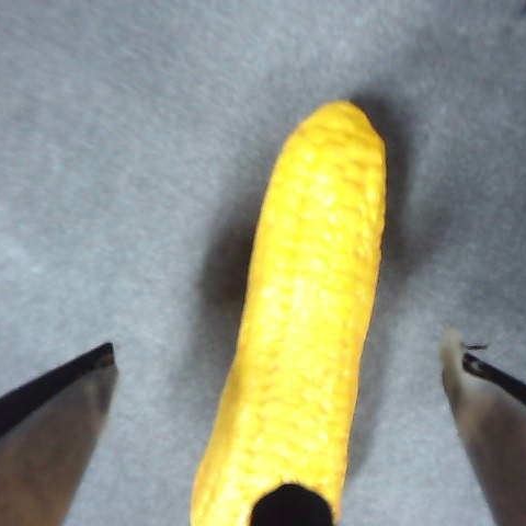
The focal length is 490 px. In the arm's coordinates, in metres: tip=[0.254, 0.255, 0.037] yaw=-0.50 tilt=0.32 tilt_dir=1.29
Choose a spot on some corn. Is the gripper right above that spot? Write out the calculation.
Corn: at (281, 432)
Spot straight below the gripper: (283, 356)
Gap right in the picture: about 0.001 m
Gap up in the picture: about -0.017 m
Picture right, in the arm's axes = (cos(yaw), sin(yaw)) = (cos(-0.50), sin(-0.50)) = (0.878, -0.479)
Picture up, in the arm's axes = (-sin(yaw), cos(yaw)) = (0.479, 0.878)
Move = gap right * picture right + gap up * picture up = 0.001 * (0.878, -0.479) + (-0.017) * (0.479, 0.878) = (-0.007, -0.015) m
New position = tip + move = (0.254, 0.255) + (-0.007, -0.015) = (0.247, 0.240) m
Length of the move = sqrt((-0.007)^2 + (-0.015)^2) = 0.017 m
Lined up (within 0.02 m)? 0.017 < 0.02, so yes
